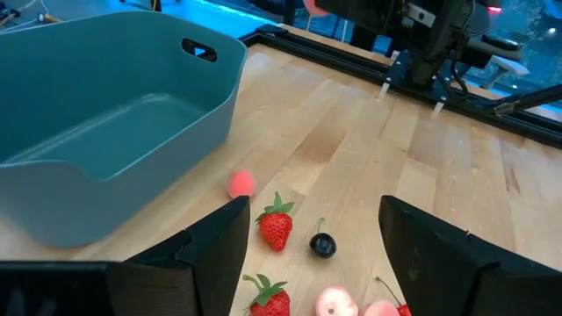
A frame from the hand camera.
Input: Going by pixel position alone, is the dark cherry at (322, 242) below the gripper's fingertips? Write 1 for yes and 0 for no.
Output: 1.
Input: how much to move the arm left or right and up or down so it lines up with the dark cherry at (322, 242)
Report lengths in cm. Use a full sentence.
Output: The lateral and vertical move bringing the gripper in line with the dark cherry at (322, 242) is 2.6 cm right and 10.8 cm down.
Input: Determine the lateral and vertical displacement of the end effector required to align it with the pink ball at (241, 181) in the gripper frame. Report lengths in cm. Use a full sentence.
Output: To line the gripper up with the pink ball at (241, 181) in its own frame, it should move 5.6 cm left and 6.9 cm down.
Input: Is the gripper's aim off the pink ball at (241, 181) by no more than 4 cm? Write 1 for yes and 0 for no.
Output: 0
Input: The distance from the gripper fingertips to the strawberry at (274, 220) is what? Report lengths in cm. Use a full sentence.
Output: The gap between the jaw tips and the strawberry at (274, 220) is about 16.5 cm.
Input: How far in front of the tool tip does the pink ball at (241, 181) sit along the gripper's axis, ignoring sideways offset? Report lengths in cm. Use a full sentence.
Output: The approach depth from the fingertips to the pink ball at (241, 181) is about 18.3 cm.
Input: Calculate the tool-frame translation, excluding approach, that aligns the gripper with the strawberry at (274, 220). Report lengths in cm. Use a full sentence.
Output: To center the strawberry at (274, 220) on the tool axis, the gripper moves 1.9 cm left and 9.0 cm down.
